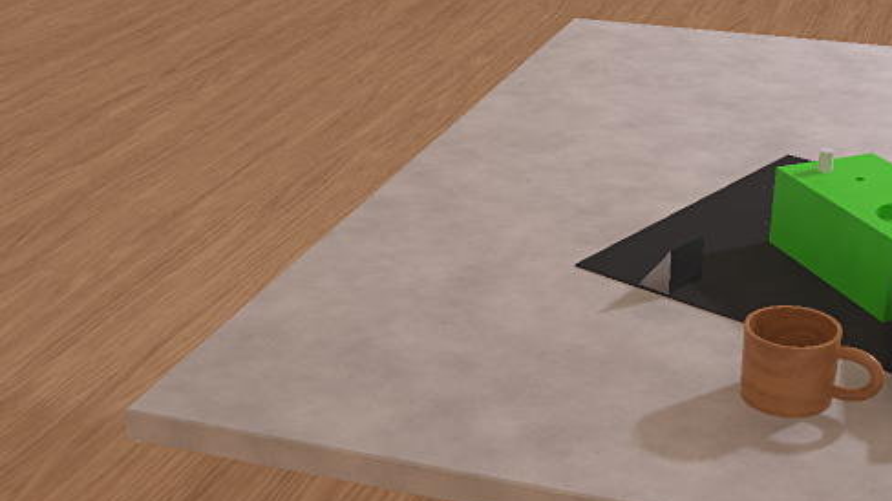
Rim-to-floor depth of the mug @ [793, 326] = 5.5 cm
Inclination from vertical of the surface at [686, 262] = 0°
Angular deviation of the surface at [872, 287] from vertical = 0°
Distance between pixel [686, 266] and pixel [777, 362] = 22.7 cm
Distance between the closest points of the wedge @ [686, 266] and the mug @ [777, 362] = 15.2 cm
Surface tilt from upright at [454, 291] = 90°
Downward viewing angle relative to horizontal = 24°
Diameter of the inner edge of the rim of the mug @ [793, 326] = 6.5 cm
